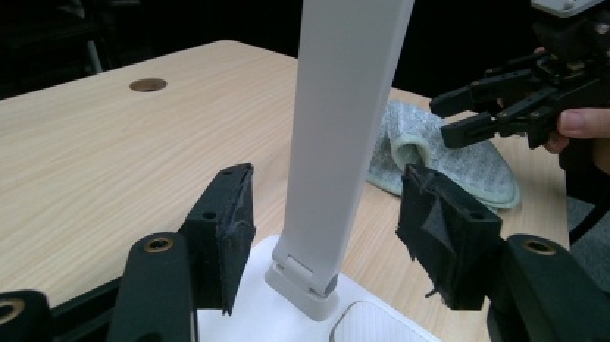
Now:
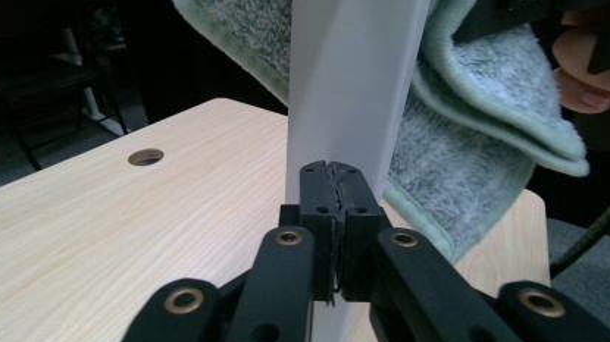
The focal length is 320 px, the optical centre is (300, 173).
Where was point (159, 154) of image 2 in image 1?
[162, 83]
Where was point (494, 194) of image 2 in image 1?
moved
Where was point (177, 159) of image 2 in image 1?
[180, 88]
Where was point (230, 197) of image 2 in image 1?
[234, 122]
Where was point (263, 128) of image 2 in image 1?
[271, 67]
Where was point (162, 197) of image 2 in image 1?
[164, 118]
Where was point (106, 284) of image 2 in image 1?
[104, 188]
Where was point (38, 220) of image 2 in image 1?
[35, 131]
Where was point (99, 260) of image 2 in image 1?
[97, 168]
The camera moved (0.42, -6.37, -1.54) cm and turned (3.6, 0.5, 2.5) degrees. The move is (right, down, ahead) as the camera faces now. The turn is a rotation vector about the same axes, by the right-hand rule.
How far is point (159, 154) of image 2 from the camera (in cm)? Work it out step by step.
Same point in image 1: (162, 83)
Lens distortion: small
Without the rotation = (162, 83) rotated by (-3.6, -0.5, -2.5) degrees = (157, 110)
Disparity in y = 110 - 154 = -44 px
Pixels from centre = 110 - 173 = -63 px
Depth = (focal length * move down - pixels from centre * move ahead) / disparity = (320 * (-6.37) - (-63) * (-1.54)) / (-44) = (-2038.4 - 97.02) / (-44) = -2135.42 / (-44) = 48.5 cm
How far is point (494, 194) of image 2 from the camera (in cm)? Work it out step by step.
Same point in image 1: it moved, so can't triangulate
Depth by eye ~ 13.5 cm
